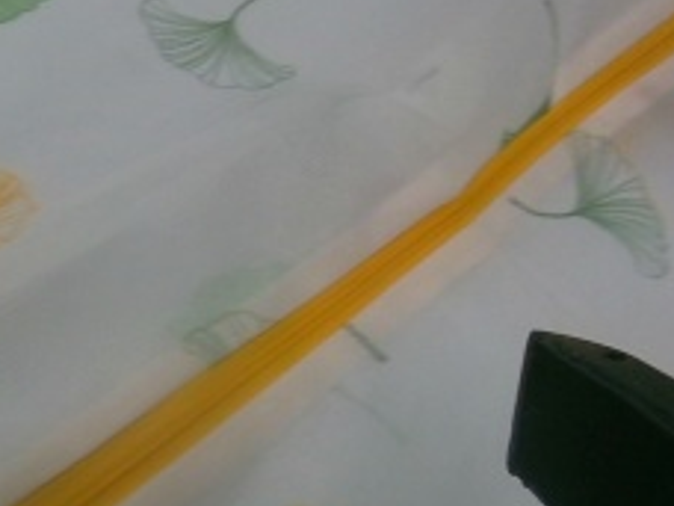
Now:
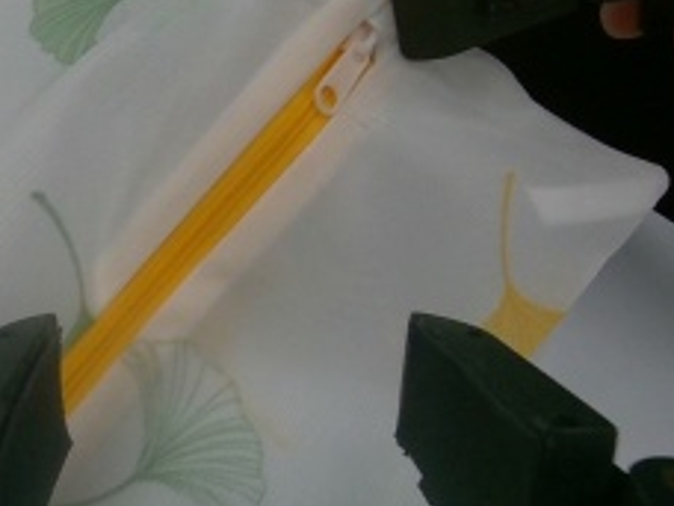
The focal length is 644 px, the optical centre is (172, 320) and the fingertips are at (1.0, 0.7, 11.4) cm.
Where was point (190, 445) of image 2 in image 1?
[609, 207]
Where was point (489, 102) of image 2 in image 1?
out of view
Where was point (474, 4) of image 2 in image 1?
out of view
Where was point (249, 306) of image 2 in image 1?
[660, 126]
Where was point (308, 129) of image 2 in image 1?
out of view
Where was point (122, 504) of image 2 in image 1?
[566, 226]
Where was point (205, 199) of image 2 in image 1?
[650, 32]
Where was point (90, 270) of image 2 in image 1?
[557, 71]
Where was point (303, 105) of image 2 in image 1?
out of view
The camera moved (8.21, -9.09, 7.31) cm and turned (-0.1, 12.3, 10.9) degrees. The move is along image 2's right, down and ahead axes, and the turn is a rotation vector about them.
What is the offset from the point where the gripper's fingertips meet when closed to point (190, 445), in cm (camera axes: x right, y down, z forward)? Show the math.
In image 1: (609, 207)
Lens distortion: small
Without the rotation = (609, 207) rotated by (0.1, -12.3, -10.9) degrees = (406, 158)
Shift in y = 158 - 445 = -287 px
Pixels from centre = 158 - 320 = -162 px
Depth = (focal length * move down - pixels from centre * move ahead) / shift = (644 * (-9.09) - (-162) * 7.31) / (-287) = (-5853.96 - (-1184.22)) / (-287) = -4669.74 / (-287) = 16.3 cm
Right of the camera = (x - centre x) * depth / focal length = (190 - 172) * 16.3 / 644 = 0.5 cm
Down from the camera = (y - centre y) * depth / focal length = (445 - 320) * 16.3 / 644 = 3.2 cm
From the fingertips = (right, down, depth) - fingertips = (0.5, 3.2, 16.3) - (1.0, 0.7, 11.4) = (-0.5, 2.5, 4.9) cm
Is that point where the fingertips would close? no
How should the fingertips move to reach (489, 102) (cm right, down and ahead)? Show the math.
In image 1: out of view, so can't triangulate
Depth by eye ~ 16.1 cm
Right of the camera = (x - centre x) * depth / focal length = (489 - 172) * 16.1 / 644 = 7.9 cm
Down from the camera = (y - centre y) * depth / focal length = (102 - 320) * 16.1 / 644 = -5.5 cm
From the fingertips = (right, down, depth) - fingertips = (7.9, -5.5, 16.1) - (1.0, 0.7, 11.4) = (6.9, -6.2, 4.7) cm
Is that point where the fingertips would close? no
